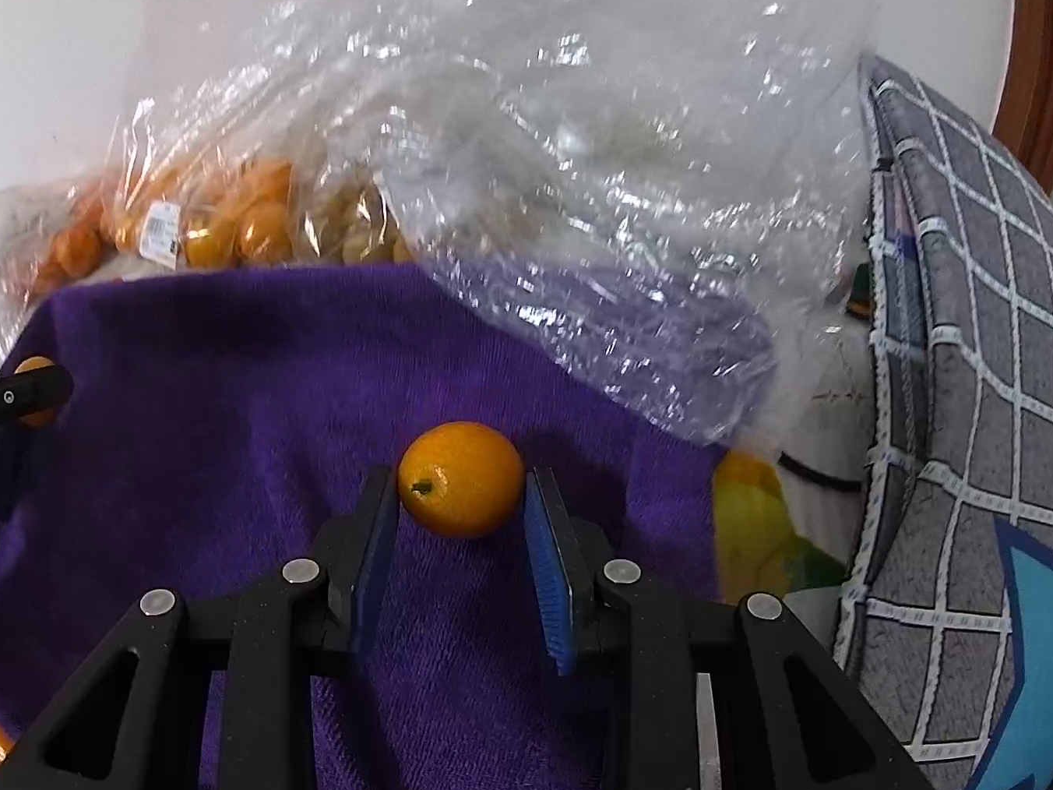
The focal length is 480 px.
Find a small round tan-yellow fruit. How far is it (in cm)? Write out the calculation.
Position in the image: (462, 476)
Edge pixels: (398, 479), (523, 479)
Size in pixels = 523 − 398 = 125 px
True size ≈ 3.1 cm
Depth = focal length × true size ÷ size in pixels = 480 × 3.1 ÷ 125 = 11.9 cm
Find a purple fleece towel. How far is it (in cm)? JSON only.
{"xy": [228, 413], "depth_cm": 17.7}
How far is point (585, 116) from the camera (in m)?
0.15
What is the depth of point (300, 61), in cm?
22.1
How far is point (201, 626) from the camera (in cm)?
6.2
